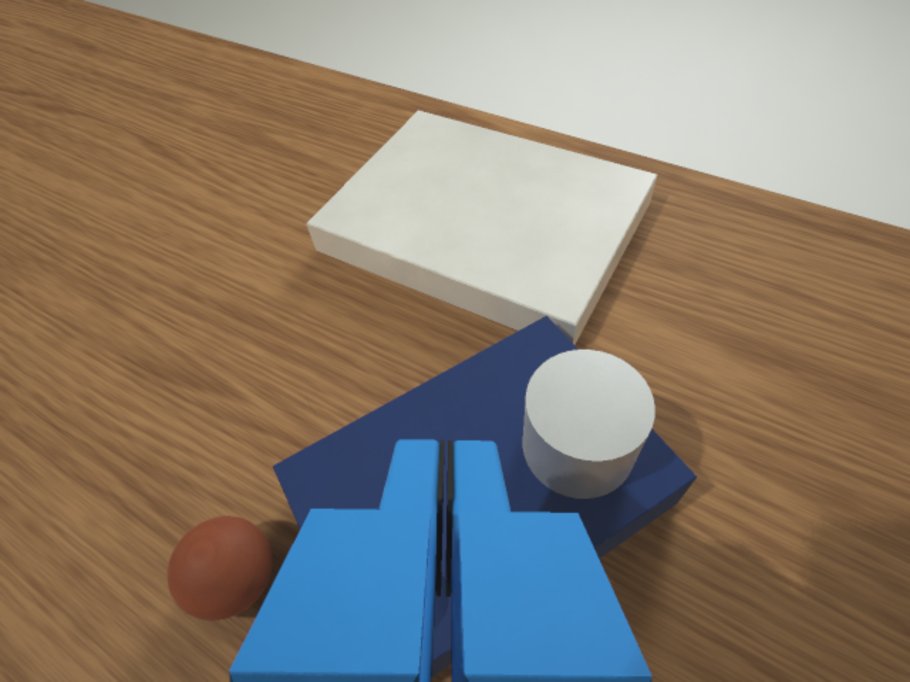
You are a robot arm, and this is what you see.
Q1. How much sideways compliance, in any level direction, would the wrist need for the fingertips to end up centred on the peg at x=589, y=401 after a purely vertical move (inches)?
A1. 3

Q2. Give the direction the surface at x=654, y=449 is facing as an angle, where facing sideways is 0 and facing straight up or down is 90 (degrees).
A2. 90

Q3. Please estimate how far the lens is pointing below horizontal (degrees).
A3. 54

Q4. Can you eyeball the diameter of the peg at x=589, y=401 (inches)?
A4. 2

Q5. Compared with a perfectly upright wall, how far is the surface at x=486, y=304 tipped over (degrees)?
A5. 0

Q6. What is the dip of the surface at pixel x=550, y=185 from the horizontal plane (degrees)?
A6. 0

